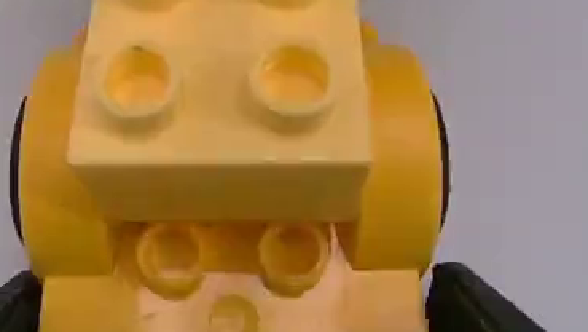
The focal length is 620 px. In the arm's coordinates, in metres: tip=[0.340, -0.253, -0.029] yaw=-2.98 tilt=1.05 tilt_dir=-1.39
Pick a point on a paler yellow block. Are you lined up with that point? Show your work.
Paler yellow block: at (219, 32)
Where the gripper would land if lowered vertically: (241, 302)
Error right in the picture ≈ -0.001 m
Error up in the picture ≈ 0.024 m
Picture right, in the arm's axes = (cos(yaw), sin(yaw)) = (cos(-2.98), sin(-2.98)) = (-0.987, -0.161)
Picture up, in the arm's axes = (-sin(yaw), cos(yaw)) = (0.161, -0.987)
Move = error right × picture right + error up × picture up = -0.001 × (-0.987, -0.161) + 0.024 × (0.161, -0.987) = (0.005, -0.024) m
Goal = tip + move = (0.340, -0.253) + (0.005, -0.024) = (0.345, -0.277) m
Distance to move = √(0.005² + (-0.024)²) = 0.025 m
Lined up (within 0.02 m)? 0.025 ≥ 0.02, so no
